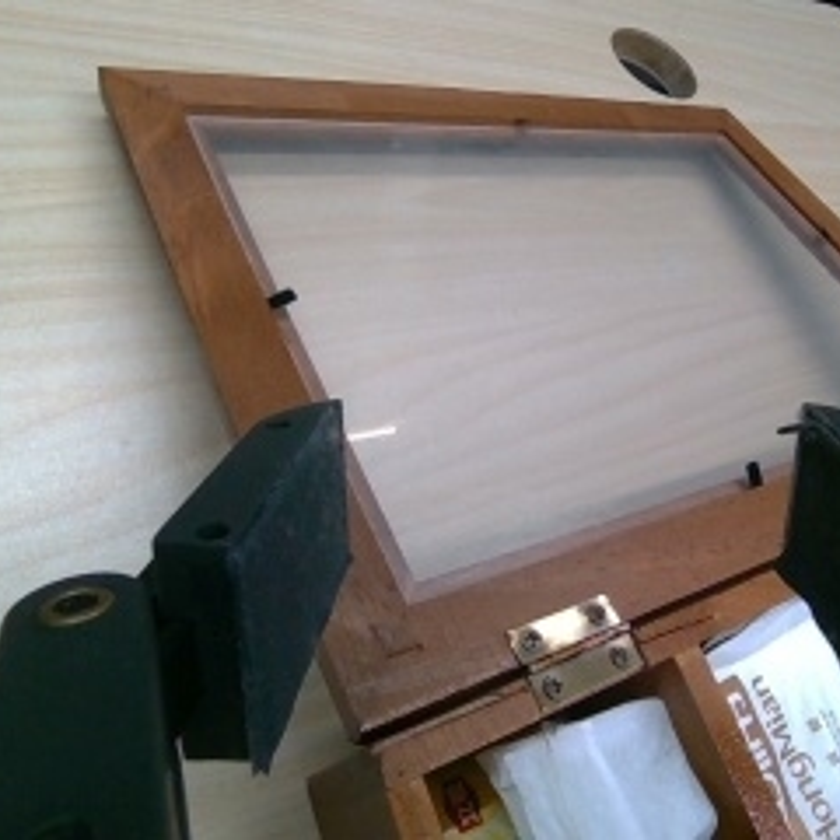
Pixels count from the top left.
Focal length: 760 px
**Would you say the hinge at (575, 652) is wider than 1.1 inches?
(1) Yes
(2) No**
2

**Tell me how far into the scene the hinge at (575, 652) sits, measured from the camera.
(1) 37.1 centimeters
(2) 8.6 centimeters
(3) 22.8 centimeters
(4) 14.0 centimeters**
4

